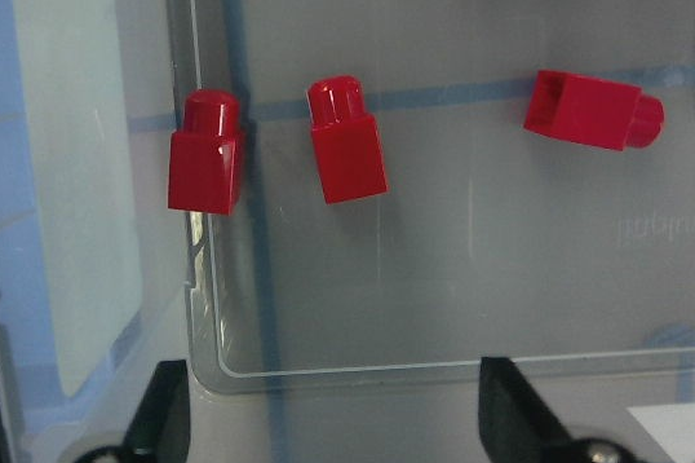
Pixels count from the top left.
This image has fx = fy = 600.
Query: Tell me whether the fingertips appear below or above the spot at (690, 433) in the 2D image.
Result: above
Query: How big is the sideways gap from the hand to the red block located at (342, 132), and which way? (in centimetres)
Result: 1.3 to the right
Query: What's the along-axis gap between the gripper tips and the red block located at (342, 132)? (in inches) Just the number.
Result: 4.9
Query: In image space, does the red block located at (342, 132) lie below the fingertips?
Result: no
